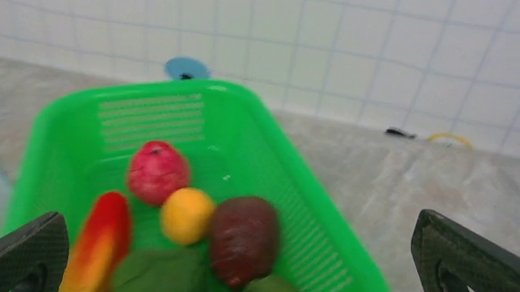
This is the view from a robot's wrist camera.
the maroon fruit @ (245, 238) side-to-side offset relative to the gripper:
Right 0.8 cm
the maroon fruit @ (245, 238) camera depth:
30.8 cm
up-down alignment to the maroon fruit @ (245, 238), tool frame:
Down 17.0 cm
